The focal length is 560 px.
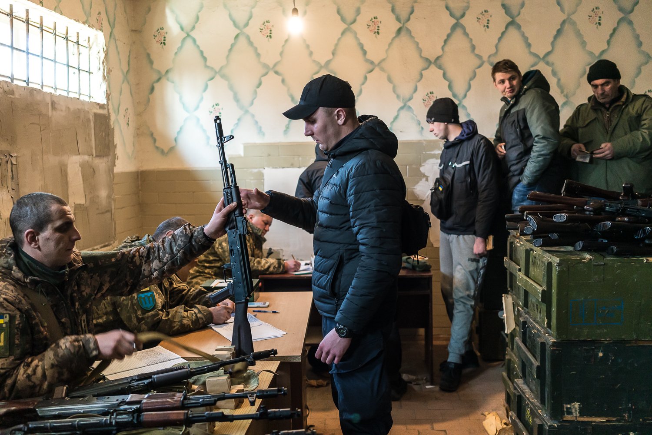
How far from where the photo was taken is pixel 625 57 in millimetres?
4504

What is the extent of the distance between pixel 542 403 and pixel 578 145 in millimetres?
2136

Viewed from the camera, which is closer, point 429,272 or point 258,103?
point 429,272

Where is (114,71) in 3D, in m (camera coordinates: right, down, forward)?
(-1.68, -1.16, 4.43)

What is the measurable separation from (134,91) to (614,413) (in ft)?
14.0

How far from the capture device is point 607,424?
2.09 metres

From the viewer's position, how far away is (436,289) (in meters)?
4.84

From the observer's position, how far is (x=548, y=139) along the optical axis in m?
3.62

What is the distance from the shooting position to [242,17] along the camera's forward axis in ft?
15.5

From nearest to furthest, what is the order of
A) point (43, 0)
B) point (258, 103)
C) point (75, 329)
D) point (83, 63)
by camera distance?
point (75, 329) < point (43, 0) < point (83, 63) < point (258, 103)

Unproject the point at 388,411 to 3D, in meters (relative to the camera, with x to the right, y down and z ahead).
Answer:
(0.25, 0.79, 2.26)

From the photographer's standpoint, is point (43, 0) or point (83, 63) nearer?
point (43, 0)

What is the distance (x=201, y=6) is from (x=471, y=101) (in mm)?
2426

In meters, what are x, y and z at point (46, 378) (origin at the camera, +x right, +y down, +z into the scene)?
(-0.84, 0.49, 1.68)

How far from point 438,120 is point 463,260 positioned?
3.29 feet

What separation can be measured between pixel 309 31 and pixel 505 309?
9.84 ft

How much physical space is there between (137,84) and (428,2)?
2581 millimetres

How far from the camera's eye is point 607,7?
4508mm

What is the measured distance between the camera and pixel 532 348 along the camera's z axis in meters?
2.31

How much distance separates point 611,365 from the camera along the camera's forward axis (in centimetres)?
207

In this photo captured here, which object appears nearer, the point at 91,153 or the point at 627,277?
the point at 627,277

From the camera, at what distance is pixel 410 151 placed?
472cm

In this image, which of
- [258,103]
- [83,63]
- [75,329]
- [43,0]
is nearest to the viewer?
[75,329]
